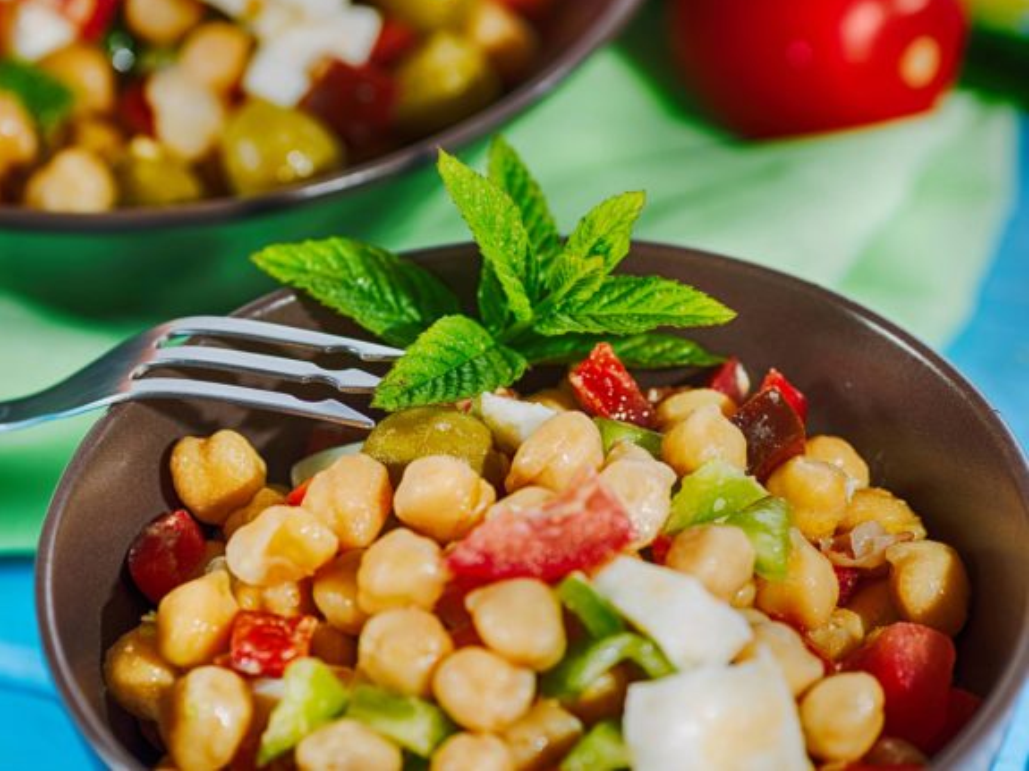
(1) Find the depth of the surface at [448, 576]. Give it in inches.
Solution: Looks like 10.6 inches.
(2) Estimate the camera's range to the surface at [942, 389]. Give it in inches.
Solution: Maybe 11.6 inches.
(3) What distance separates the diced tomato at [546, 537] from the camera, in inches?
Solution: The camera is 10.4 inches from the diced tomato at [546, 537].
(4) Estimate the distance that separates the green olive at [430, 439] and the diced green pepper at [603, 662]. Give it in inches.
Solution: I'd say 1.7 inches.
